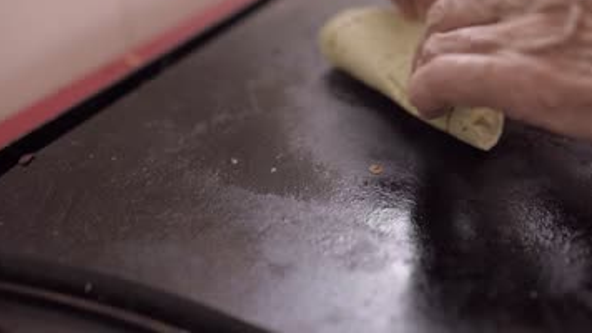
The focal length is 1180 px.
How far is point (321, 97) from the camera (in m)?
0.66
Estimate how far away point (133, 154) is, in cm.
60.3
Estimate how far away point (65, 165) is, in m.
0.59
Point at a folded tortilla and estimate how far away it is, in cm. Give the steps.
Location: (391, 67)
Opposite edges: (333, 19), (496, 144)
Span in pixels = √((496 − 333)² + (144 − 19)²) = 205 px
True span ≈ 11.5 cm
Depth = focal length × true span ÷ span in pixels = 1180 × 11.5 ÷ 205 = 66.2 cm
